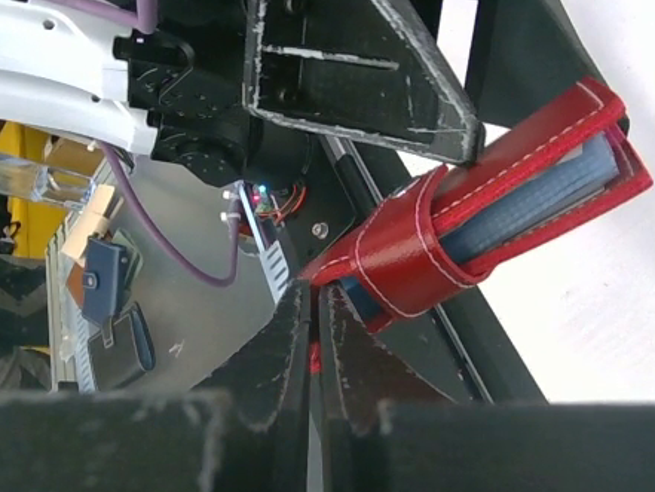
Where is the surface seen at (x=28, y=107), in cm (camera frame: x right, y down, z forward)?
(-19.3, -8.9, 36.8)

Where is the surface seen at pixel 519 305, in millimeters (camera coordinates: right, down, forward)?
(113, 35, 345)

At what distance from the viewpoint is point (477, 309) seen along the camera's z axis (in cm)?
36.5

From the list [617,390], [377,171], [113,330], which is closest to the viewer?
[617,390]

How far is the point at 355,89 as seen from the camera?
0.180 m

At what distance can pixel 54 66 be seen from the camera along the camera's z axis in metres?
0.322

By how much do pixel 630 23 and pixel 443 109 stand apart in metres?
0.240

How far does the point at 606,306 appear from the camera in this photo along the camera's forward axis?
0.309 m

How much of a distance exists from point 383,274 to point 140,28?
0.710 feet

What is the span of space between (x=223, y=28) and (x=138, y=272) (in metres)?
0.441

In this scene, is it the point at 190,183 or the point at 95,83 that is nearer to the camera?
the point at 95,83

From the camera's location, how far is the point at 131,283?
0.690 meters

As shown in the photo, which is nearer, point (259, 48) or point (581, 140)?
point (581, 140)

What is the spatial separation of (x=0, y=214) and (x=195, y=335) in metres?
2.330

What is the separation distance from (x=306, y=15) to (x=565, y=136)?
97 mm

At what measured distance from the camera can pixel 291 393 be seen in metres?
0.079

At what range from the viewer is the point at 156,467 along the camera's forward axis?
0.104 ft

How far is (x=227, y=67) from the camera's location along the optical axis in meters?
0.319

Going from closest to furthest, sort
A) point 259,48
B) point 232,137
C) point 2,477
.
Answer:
point 2,477 → point 259,48 → point 232,137

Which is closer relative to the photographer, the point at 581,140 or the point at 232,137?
the point at 581,140

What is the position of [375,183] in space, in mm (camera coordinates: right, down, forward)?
(37, -49, 451)

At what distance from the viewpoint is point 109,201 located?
748 mm

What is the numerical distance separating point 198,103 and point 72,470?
336mm
